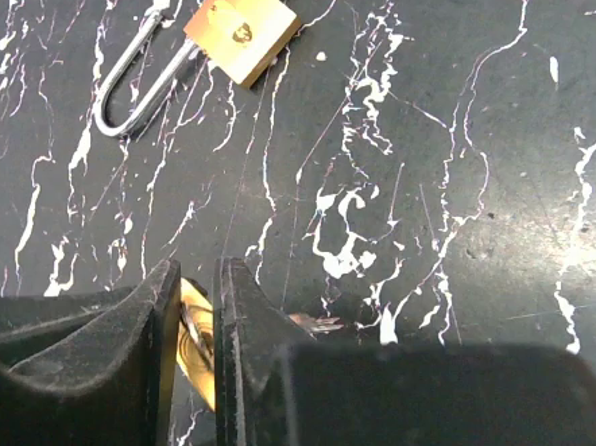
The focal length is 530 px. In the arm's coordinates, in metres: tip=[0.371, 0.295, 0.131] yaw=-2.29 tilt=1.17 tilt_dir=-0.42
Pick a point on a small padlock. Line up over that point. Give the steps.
Small padlock: at (242, 24)
Spot straight below the gripper: (344, 285)
Error right in the image: about -0.041 m
Error up in the image: about 0.135 m
Image right, in the arm's axes = (cos(yaw), sin(yaw)) = (cos(-2.29), sin(-2.29)) = (-0.659, -0.752)
Image up, in the arm's axes = (-sin(yaw), cos(yaw)) = (0.752, -0.659)
Move = error right * image right + error up * image up = -0.041 * (-0.659, -0.752) + 0.135 * (0.752, -0.659) = (0.129, -0.058) m
New position = tip + move = (0.371, 0.295) + (0.129, -0.058) = (0.500, 0.237) m
Distance to move = sqrt(0.129^2 + (-0.058)^2) = 0.141 m
Lined up before moving (within 0.02 m)? 0.141 >= 0.02, so no
